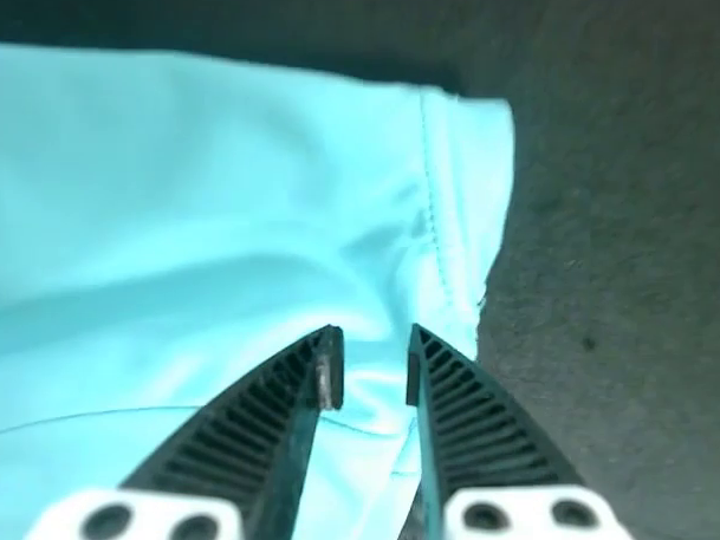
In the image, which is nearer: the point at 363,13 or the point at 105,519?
the point at 105,519

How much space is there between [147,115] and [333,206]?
0.06 metres

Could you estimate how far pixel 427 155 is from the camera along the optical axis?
0.546ft

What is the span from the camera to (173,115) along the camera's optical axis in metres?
0.16

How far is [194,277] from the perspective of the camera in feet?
0.56

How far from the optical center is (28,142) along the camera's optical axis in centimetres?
16.0

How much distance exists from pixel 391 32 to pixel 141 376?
0.440ft

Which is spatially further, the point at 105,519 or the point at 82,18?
the point at 82,18

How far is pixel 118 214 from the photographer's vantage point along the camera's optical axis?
165 millimetres

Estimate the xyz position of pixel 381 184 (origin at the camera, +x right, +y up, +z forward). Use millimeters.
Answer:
(7, 27, 168)

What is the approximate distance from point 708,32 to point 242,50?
0.15m

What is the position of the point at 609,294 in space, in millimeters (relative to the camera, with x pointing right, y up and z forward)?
(87, -9, 189)

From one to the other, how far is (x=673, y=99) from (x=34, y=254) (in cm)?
21.3

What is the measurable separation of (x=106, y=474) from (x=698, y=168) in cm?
21.9

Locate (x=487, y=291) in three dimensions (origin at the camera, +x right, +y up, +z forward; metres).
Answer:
(0.044, -0.007, 0.185)

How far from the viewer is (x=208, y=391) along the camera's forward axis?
0.17 m

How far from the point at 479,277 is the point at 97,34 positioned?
13.9 cm

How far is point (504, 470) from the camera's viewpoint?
8.6cm

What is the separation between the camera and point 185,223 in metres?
0.17

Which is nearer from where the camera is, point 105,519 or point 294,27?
point 105,519

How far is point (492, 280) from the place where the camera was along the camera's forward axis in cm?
18.4
